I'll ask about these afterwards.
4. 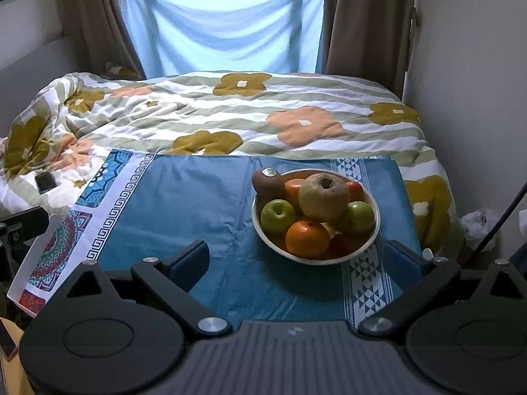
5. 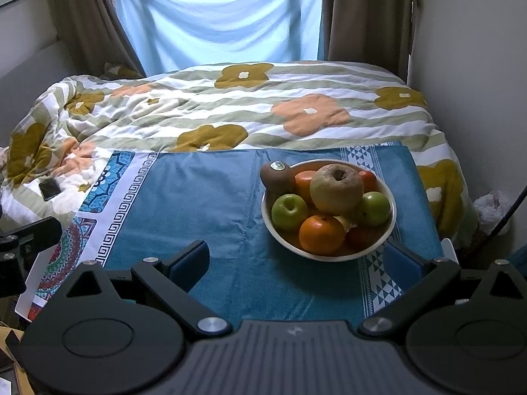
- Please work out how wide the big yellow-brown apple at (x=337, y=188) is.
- 7.2 cm
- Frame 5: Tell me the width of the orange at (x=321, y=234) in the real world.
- 6.1 cm
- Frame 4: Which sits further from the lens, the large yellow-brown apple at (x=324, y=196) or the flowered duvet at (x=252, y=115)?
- The flowered duvet
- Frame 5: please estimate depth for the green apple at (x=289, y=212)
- 37.8 cm
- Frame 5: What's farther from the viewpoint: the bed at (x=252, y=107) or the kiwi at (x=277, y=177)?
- The bed
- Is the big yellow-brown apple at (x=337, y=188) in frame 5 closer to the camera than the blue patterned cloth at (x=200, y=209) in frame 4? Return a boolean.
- True
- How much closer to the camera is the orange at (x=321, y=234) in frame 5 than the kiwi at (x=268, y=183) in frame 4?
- 7.7 cm
